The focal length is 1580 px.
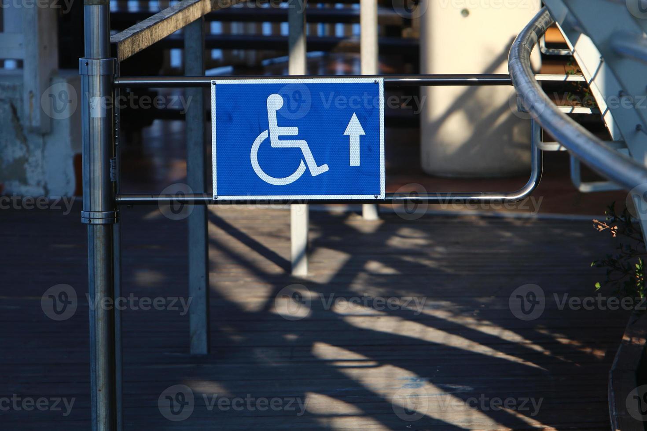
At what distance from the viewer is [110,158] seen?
4.16 metres

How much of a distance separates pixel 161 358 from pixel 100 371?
130 inches

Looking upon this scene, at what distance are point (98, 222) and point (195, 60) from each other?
317 centimetres

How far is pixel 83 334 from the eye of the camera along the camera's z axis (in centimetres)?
805

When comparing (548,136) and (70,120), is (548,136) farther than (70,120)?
Yes

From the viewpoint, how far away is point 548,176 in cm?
1731

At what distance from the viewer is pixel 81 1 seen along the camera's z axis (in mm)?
15562

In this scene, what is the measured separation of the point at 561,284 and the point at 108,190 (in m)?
5.87

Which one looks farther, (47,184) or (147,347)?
(47,184)

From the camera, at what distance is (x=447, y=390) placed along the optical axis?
6.79 m

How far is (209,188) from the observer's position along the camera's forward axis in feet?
51.3

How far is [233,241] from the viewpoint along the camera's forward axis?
12.0m

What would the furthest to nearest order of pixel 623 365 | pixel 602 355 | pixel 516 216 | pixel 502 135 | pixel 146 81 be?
pixel 502 135 → pixel 516 216 → pixel 602 355 → pixel 623 365 → pixel 146 81

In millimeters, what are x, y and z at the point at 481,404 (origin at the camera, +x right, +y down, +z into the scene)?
(651, 780, 6512)

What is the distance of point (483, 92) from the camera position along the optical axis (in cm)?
1642

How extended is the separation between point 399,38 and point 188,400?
13.8 metres

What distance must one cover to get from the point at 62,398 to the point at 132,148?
47.8 feet

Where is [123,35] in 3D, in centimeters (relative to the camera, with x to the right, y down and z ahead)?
(-55, -50, 437)

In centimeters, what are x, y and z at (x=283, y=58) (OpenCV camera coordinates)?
(-91, -358, 3606)

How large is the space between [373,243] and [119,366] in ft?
21.7

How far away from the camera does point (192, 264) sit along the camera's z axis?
7.54 meters

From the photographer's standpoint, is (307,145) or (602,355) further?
(602,355)

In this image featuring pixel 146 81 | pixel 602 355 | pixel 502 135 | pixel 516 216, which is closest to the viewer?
pixel 146 81
